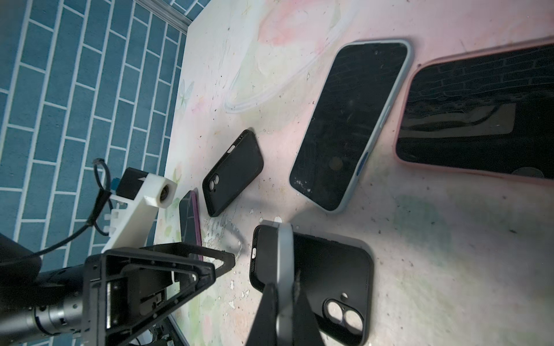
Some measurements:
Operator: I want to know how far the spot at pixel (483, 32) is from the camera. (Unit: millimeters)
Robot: around 135 mm
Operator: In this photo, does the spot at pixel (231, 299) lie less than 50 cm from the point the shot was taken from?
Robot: yes
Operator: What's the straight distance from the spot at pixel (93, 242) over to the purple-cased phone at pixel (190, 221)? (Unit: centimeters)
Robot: around 34.7 cm
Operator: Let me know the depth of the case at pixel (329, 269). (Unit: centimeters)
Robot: around 18.5 cm
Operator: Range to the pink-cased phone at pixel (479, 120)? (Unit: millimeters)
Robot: around 123 mm
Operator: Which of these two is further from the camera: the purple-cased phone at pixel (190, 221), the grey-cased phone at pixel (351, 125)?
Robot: the purple-cased phone
